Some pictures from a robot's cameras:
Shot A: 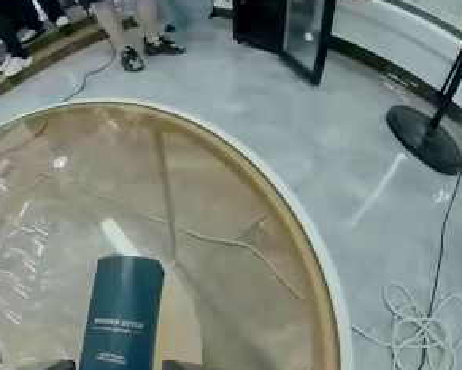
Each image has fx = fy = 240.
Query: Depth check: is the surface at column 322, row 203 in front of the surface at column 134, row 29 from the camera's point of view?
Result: yes
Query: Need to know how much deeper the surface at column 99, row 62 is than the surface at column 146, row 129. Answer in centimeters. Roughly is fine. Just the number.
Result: 119
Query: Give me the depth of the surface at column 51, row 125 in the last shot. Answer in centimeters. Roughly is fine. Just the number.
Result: 27
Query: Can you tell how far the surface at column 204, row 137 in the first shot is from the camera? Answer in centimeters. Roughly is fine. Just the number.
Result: 25
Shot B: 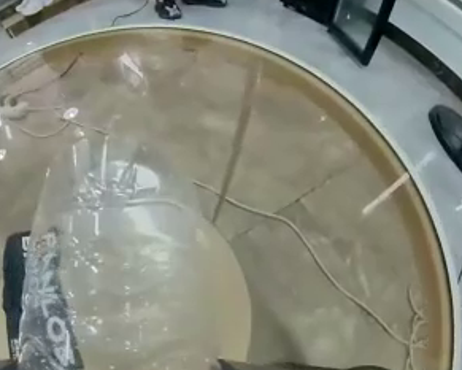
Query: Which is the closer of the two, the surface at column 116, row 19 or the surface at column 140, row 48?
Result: surface at column 140, row 48
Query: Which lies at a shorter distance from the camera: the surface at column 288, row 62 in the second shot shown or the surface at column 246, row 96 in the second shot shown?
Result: surface at column 288, row 62 in the second shot shown
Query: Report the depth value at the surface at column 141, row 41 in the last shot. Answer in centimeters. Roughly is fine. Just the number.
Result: 24
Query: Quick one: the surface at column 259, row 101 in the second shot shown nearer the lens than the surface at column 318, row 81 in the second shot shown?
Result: no
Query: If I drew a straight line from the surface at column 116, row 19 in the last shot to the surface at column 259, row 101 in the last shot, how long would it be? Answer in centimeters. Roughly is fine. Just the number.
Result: 172
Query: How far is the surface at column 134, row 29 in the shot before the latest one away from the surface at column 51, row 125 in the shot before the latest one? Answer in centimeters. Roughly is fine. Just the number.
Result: 221
